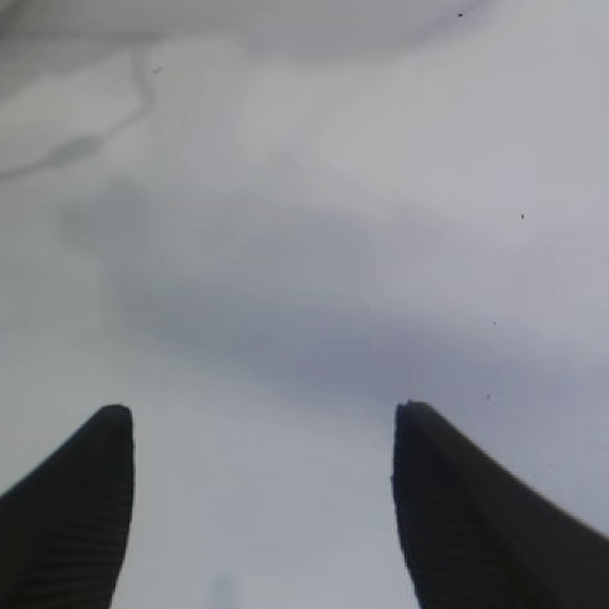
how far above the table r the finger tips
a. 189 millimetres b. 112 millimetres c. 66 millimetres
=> a. 189 millimetres
